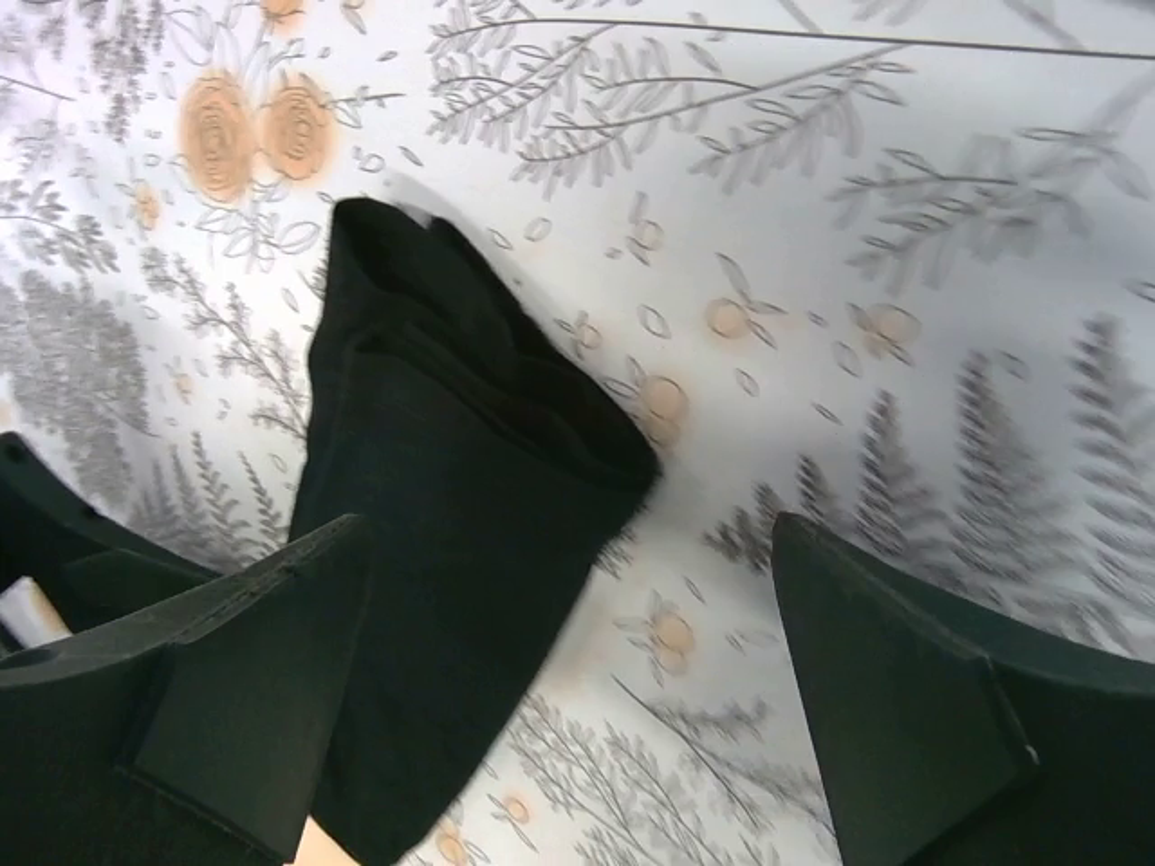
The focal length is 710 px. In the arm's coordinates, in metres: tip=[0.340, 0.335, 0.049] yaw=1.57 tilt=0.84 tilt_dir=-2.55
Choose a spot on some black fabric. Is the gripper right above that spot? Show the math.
Black fabric: pixel (491, 464)
Going straight down, the gripper lands at: (607, 513)
Offset right in the picture ≈ -0.027 m
Offset up in the picture ≈ 0.010 m
Picture right, in the arm's axes = (cos(yaw), sin(yaw)) = (cos(1.57), sin(1.57)) = (0.001, 1.000)
Picture up, in the arm's axes = (-sin(yaw), cos(yaw)) = (-1.000, 0.001)
Move = offset right × picture right + offset up × picture up = -0.027 × (0.001, 1.000) + 0.010 × (-1.000, 0.001) = (-0.010, -0.027) m
Goal = tip + move = (0.340, 0.335) + (-0.010, -0.027) = (0.330, 0.308) m
Length of the move = √((-0.010)² + (-0.027)²) = 0.029 m
Lined up (within 0.02 m)? 0.029 ≥ 0.02, so no
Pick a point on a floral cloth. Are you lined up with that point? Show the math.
Floral cloth: pixel (836, 233)
Going straight down, the gripper lands at: (607, 513)
Offset right in the picture ≈ 0.043 m
Offset up in the picture ≈ 0.061 m
Picture right, in the arm's axes = (cos(yaw), sin(yaw)) = (cos(1.57), sin(1.57)) = (0.001, 1.000)
Picture up, in the arm's axes = (-sin(yaw), cos(yaw)) = (-1.000, 0.001)
Move = offset right × picture right + offset up × picture up = 0.043 × (0.001, 1.000) + 0.061 × (-1.000, 0.001) = (-0.061, 0.043) m
Goal = tip + move = (0.340, 0.335) + (-0.061, 0.043) = (0.279, 0.378) m
Length of the move = √((-0.061)² + 0.043²) = 0.075 m
Lined up (within 0.02 m)? 0.075 ≥ 0.02, so no
